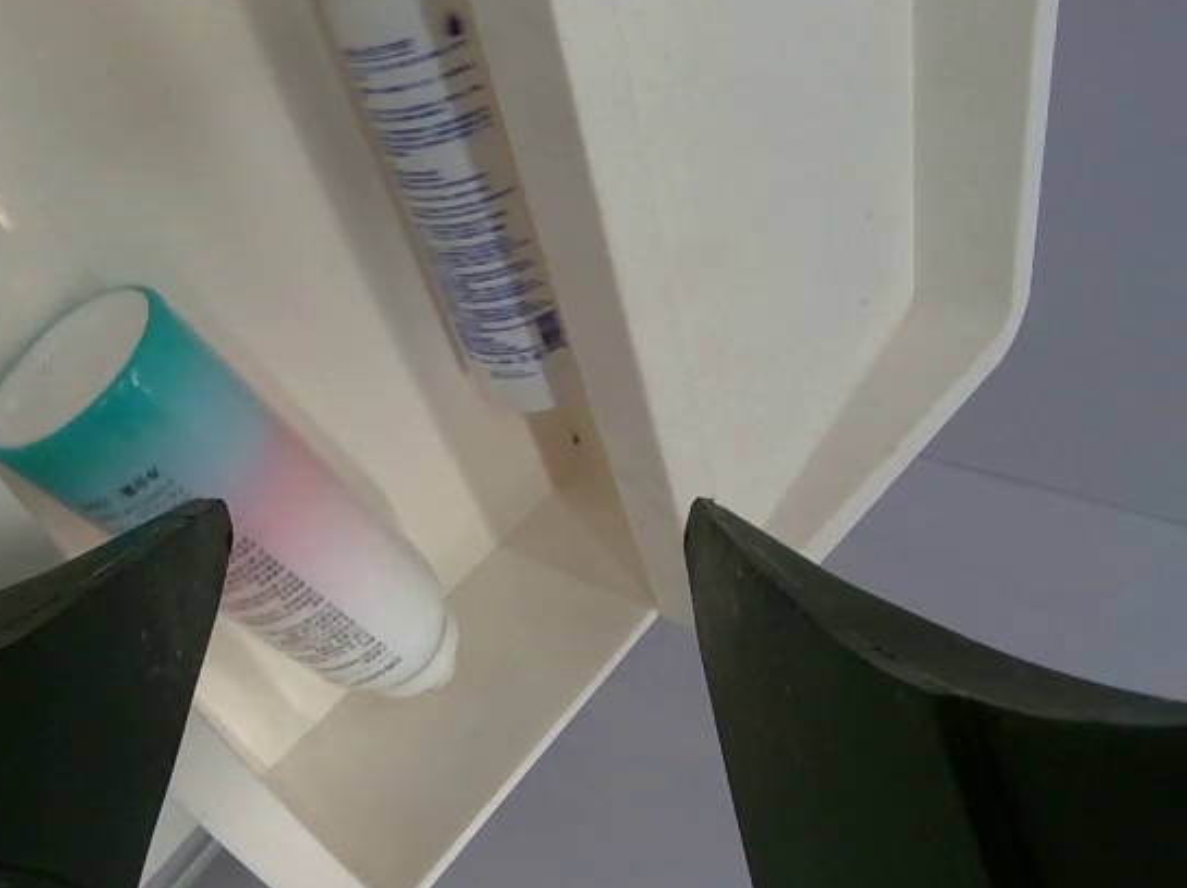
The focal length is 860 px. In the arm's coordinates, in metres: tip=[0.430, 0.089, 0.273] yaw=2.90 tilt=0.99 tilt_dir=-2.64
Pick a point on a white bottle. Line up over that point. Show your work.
White bottle: pixel (395, 3)
Going straight down, the gripper lands at: (275, 447)
Offset right in the image ≈ 0.030 m
Offset up in the image ≈ 0.091 m
Image right, in the arm's axes = (cos(yaw), sin(yaw)) = (cos(2.90), sin(2.90)) = (-0.971, 0.239)
Image up, in the arm's axes = (-sin(yaw), cos(yaw)) = (-0.239, -0.971)
Move = offset right × image right + offset up × image up = 0.030 × (-0.971, 0.239) + 0.091 × (-0.239, -0.971) = (-0.051, -0.081) m
Goal = tip + move = (0.430, 0.089) + (-0.051, -0.081) = (0.379, 0.008) m
Length of the move = √((-0.051)² + (-0.081)²) = 0.096 m
Lined up already (within 0.02 m)? 0.096 ≥ 0.02, so no
